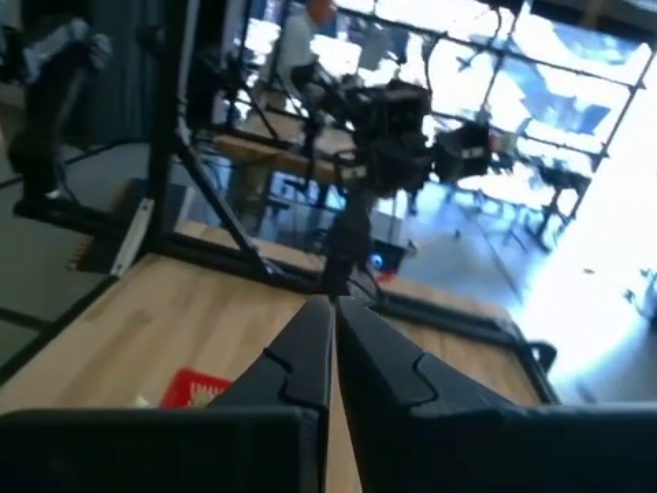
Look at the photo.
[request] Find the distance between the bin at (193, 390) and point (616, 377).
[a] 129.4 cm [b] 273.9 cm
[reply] b
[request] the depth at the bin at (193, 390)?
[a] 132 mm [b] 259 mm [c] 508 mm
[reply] c
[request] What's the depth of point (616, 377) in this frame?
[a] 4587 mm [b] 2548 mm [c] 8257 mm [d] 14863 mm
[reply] b
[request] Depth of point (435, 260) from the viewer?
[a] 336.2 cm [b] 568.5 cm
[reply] a
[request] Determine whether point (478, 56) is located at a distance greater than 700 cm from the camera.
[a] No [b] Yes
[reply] a
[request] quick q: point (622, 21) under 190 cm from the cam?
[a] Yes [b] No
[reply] b
